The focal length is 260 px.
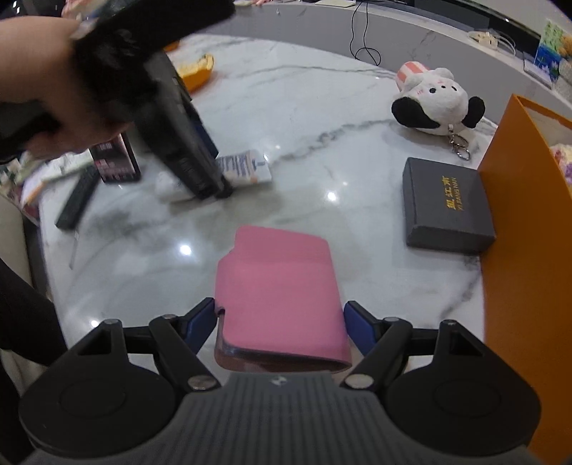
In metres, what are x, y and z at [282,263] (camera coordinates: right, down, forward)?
(0.000, 0.011, 0.138)

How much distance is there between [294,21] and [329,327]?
1624mm

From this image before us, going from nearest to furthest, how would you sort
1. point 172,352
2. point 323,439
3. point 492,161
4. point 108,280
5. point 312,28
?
point 323,439 < point 172,352 < point 492,161 < point 108,280 < point 312,28

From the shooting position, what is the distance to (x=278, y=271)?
135mm

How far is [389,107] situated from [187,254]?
0.298m

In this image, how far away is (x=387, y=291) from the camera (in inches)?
7.43

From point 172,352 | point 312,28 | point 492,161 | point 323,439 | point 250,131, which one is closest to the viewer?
point 323,439

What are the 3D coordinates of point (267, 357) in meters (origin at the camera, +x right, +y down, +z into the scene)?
(-0.006, 0.052, 0.112)

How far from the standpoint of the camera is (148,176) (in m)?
0.294

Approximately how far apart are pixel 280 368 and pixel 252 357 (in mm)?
15

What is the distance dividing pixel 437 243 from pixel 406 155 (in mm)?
113

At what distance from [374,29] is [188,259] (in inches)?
51.49

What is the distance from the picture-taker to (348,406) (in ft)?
0.153

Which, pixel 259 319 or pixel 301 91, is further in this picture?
pixel 301 91

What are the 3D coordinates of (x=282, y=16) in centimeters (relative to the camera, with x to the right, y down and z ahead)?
(0.6, -129.3, 114.0)

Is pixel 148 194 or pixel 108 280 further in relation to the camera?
pixel 148 194

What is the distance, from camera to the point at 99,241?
0.258m

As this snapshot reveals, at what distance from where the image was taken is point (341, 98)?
0.314 meters

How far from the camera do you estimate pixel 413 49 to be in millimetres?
857

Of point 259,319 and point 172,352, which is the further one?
point 259,319

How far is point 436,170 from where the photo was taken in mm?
195

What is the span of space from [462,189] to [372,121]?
148mm

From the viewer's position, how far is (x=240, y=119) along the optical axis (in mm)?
318
